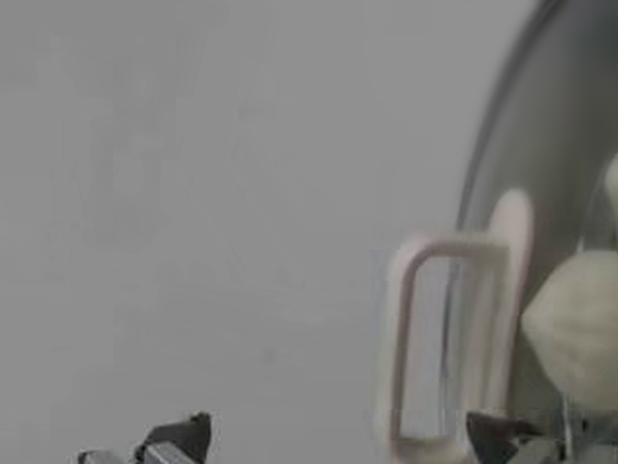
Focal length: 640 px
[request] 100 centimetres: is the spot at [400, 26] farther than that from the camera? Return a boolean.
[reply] False
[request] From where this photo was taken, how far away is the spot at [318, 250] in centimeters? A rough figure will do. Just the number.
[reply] 54
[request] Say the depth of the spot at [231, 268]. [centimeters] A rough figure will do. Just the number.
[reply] 53
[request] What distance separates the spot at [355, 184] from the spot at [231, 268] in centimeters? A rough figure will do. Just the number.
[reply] 12
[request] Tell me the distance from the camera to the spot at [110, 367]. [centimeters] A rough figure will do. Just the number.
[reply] 53
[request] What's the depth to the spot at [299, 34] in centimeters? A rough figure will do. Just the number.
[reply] 53
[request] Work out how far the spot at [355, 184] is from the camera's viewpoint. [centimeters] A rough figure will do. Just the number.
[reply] 54
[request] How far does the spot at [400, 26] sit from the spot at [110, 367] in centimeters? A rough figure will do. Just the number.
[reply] 37
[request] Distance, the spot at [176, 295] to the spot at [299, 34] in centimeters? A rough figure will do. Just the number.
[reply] 24
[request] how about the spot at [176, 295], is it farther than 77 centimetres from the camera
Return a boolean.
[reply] False
